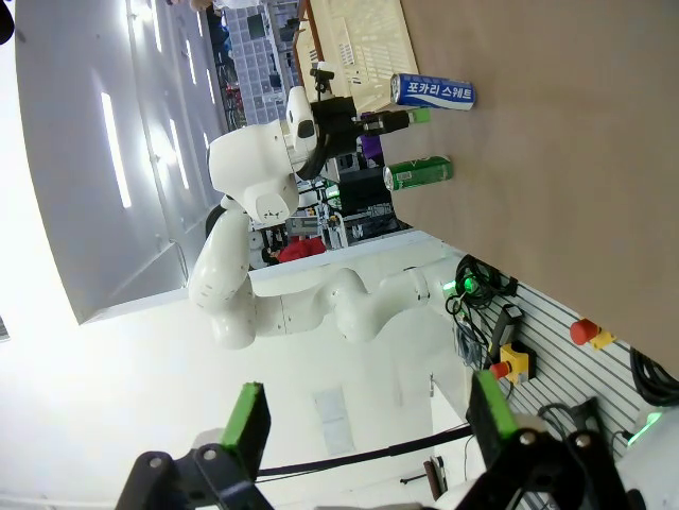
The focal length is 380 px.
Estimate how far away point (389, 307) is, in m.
1.010
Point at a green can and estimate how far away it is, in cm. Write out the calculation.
Location: (418, 172)
Endpoints: (415, 160), (420, 185)
Size in the image = √((420 − 415)² + (185 − 160)²) = 25 px
Physical size ≈ 5.0 cm
Depth = focal length × physical size ÷ size in the image = 380 × 5.0 ÷ 25 = 76.0 cm
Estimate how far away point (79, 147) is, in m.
2.179
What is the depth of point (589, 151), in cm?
36.2
